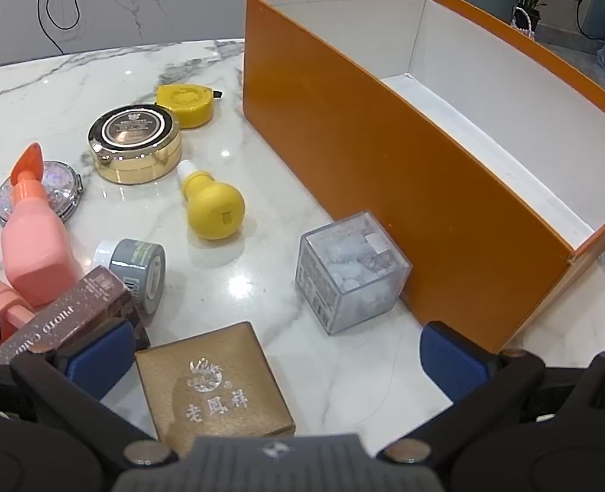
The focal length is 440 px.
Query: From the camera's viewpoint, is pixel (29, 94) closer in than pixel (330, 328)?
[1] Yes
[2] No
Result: 2
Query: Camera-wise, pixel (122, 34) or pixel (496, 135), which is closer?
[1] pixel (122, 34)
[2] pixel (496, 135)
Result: 2
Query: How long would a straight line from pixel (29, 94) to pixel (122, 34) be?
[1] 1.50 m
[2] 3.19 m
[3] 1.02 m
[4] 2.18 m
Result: 3
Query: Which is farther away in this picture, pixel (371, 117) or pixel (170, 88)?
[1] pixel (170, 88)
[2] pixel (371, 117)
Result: 1
